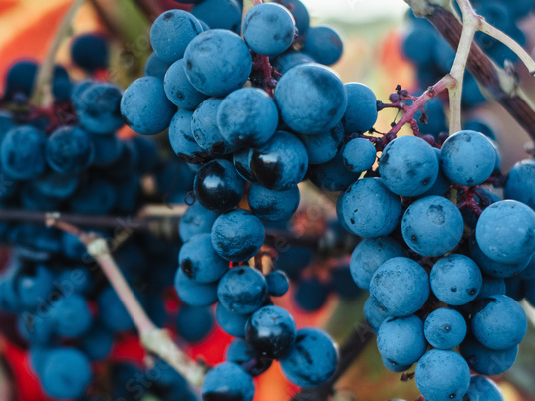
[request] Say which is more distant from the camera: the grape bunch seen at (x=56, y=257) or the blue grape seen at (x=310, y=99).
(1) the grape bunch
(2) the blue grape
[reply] (1)
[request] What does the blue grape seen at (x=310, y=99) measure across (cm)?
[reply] 1.4 cm
